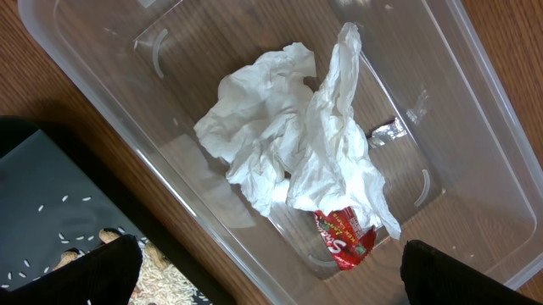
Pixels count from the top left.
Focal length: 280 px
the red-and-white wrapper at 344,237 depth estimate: 21.8 centimetres
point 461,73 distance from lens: 17.6 centimetres
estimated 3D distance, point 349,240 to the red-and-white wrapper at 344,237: 0.5 centimetres
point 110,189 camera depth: 23.6 centimetres
